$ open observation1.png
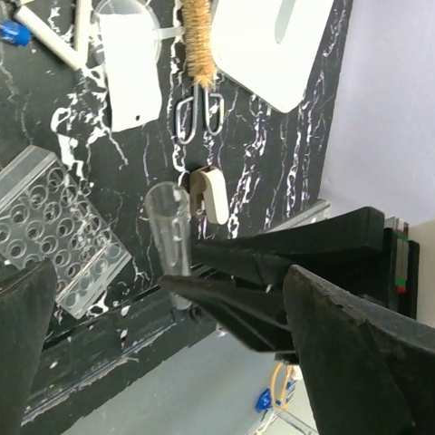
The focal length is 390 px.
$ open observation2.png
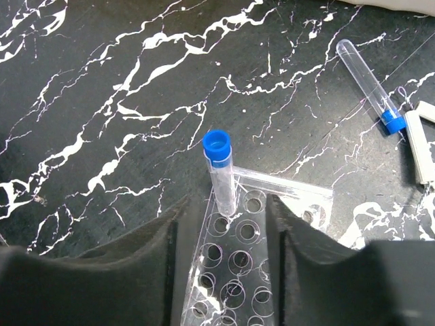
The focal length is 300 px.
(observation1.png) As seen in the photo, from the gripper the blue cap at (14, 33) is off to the left.
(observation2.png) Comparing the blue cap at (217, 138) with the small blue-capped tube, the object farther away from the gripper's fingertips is the small blue-capped tube.
